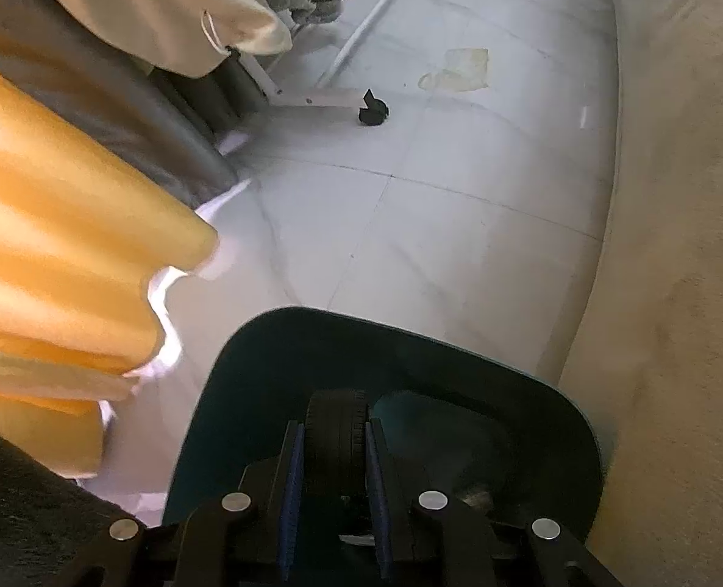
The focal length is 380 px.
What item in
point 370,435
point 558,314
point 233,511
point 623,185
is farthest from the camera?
point 558,314

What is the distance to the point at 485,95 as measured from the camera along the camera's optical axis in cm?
54.5

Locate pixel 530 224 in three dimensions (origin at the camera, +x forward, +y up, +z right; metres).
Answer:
(0.456, 0.094, 0.224)

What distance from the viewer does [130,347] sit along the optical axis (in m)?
0.513

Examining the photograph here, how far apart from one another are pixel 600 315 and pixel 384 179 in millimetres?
382

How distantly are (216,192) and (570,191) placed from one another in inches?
22.87

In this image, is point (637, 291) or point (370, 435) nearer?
point (370, 435)

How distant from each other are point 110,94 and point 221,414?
45.5 centimetres

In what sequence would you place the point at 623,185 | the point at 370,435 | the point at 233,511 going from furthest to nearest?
the point at 623,185, the point at 370,435, the point at 233,511

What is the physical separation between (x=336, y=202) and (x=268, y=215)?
12.0 centimetres

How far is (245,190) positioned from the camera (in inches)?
24.99

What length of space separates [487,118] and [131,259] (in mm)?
607

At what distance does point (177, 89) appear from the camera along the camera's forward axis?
53.3 cm

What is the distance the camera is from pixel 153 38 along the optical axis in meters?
0.292

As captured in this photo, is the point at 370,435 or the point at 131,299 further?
the point at 131,299

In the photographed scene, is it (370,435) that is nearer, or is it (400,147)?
(370,435)

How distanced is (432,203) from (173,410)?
524 mm

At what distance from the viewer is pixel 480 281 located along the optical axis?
0.455 meters

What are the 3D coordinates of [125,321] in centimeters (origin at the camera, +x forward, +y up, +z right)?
(50.4, -3.6, -36.8)

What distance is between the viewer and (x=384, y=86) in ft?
2.022

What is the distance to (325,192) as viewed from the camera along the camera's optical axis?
0.575 meters

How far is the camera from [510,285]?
441 mm

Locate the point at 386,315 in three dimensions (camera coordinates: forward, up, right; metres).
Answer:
(0.482, -0.028, 0.033)
